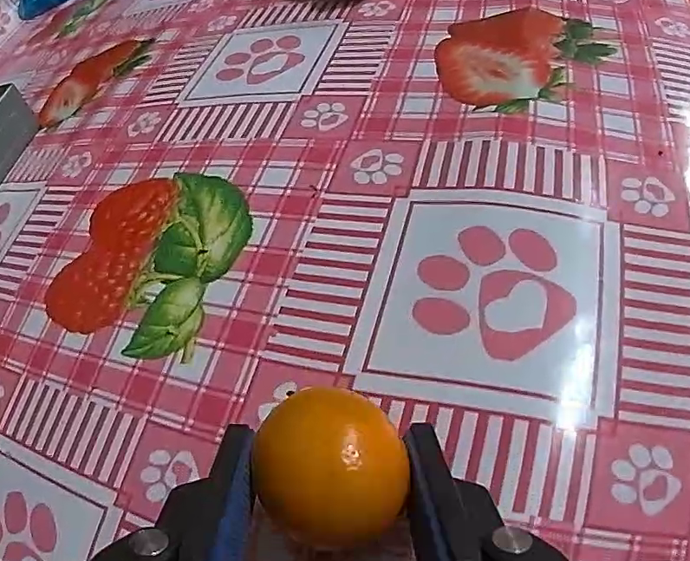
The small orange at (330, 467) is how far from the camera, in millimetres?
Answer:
~93 mm
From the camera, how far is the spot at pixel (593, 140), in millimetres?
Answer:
~177 mm
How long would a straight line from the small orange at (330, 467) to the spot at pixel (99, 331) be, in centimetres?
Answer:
~12.2 cm
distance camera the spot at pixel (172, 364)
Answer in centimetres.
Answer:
~16.3 cm
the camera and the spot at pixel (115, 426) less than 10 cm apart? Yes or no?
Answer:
no
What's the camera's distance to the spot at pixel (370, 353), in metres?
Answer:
~0.150 m
